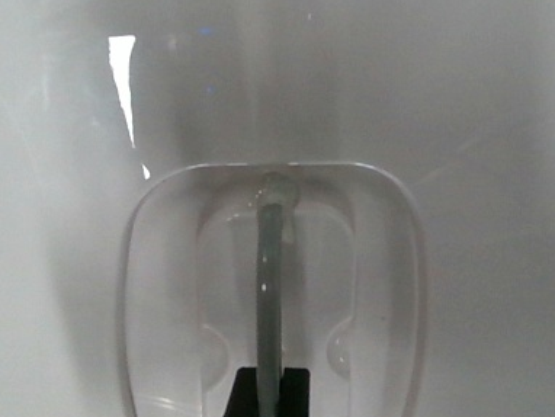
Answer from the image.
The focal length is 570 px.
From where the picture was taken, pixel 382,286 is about 22 centimeters away.
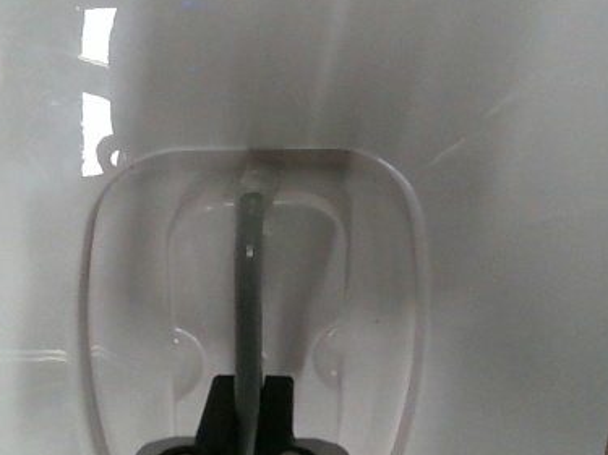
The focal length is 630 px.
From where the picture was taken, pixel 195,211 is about 20 centimeters away.
